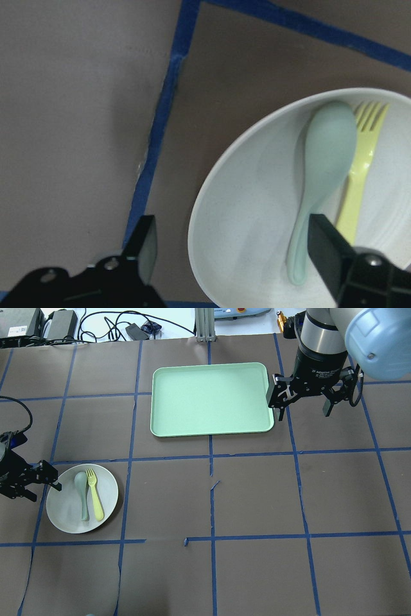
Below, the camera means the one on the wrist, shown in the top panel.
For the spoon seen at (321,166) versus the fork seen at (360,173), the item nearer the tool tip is the spoon.
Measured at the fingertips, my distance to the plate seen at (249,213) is 74 mm.
